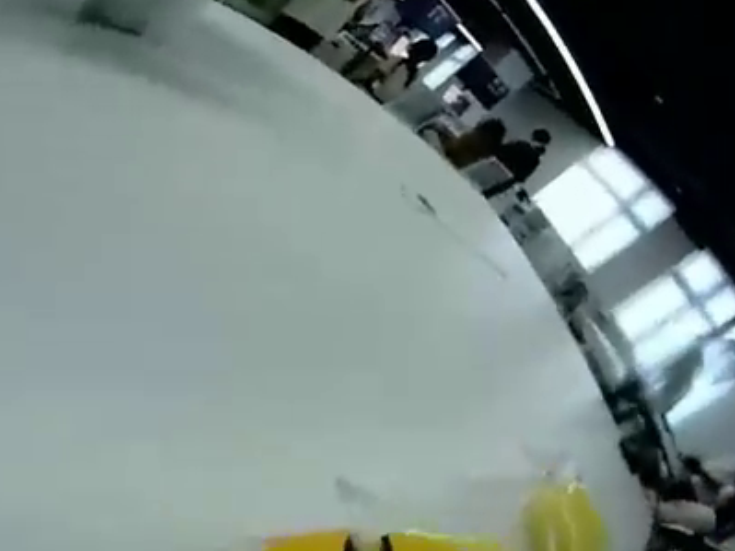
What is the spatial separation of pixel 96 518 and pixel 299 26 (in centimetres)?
270.8

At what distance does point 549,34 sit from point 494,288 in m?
4.267

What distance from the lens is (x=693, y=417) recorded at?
106.90 inches

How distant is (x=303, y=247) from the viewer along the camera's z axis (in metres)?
0.252

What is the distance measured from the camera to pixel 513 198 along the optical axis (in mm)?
4091

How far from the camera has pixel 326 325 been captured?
21.8 cm

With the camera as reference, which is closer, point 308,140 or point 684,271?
point 308,140

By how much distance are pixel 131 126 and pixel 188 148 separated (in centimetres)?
4.4

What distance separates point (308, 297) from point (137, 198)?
11.2 cm

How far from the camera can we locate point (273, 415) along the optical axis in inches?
5.94

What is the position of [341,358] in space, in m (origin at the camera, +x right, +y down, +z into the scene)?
(-0.014, 0.045, 0.208)

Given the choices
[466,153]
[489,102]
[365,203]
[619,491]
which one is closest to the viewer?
[365,203]

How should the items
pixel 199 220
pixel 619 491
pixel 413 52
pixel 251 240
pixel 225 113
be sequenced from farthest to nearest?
pixel 413 52, pixel 619 491, pixel 225 113, pixel 251 240, pixel 199 220

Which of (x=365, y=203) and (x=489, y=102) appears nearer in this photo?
(x=365, y=203)

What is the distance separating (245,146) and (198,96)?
73 mm

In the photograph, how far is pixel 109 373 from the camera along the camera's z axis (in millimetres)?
111

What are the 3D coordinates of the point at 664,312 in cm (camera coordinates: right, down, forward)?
(328.3, 24.0, 341.1)

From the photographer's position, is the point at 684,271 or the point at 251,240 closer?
the point at 251,240

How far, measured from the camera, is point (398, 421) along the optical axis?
0.678ft

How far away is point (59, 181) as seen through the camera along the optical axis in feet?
0.459

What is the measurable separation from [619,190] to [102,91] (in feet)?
17.631

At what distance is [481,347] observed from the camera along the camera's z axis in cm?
37.3

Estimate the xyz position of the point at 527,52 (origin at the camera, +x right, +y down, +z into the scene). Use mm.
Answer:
(2357, -3514, 4890)
